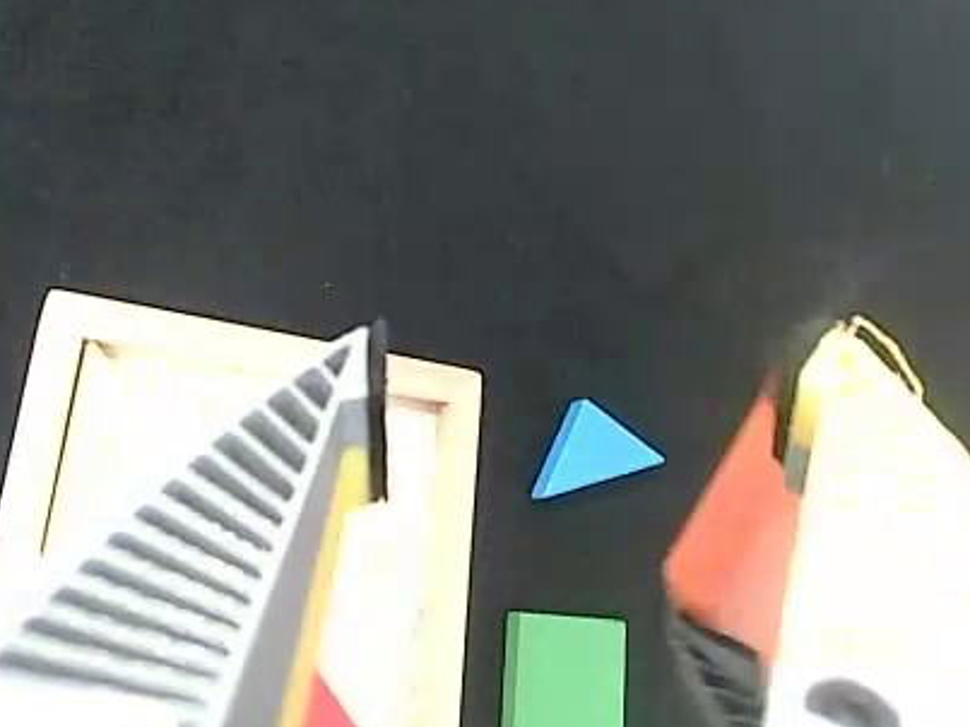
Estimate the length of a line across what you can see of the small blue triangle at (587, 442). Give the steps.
True span ≈ 2.6 cm
Edge pixels: (574, 400), (600, 483)
Apparent span = √((600 − 574)² + (483 − 400)²) = 87 px
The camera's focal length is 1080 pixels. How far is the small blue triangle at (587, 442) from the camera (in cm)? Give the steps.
Distance = focal length × true span ÷ apparent span = 1080 × 2.6 ÷ 87 = 32.3 cm
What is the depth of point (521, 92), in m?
0.376
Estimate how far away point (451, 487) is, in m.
0.313
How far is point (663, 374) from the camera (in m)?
0.365
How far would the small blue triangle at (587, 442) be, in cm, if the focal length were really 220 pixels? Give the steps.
Distance = focal length × true span ÷ apparent span = 220 × 2.6 ÷ 87 = 6.6 cm
